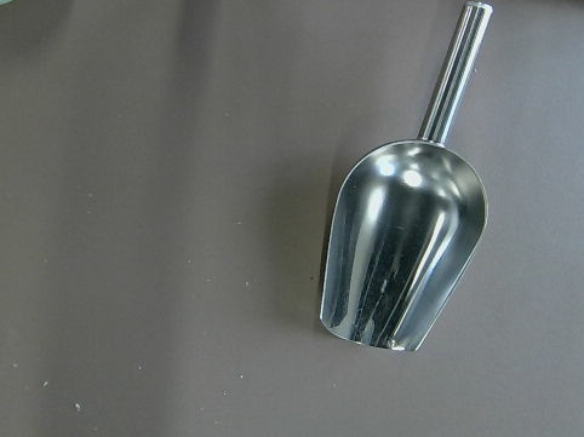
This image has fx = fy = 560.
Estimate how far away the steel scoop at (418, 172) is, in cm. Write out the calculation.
Real size ≈ 8.0 cm
Endpoints: (372, 151), (486, 204)
Size in the image = √((486 - 372)² + (204 - 151)²) = 126 px
Distance from the camera = focal length · real size / size in the image = 560 · 8.0 / 126 = 35.6 cm
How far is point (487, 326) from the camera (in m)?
0.397
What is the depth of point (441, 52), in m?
0.408
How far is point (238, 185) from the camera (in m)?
0.397
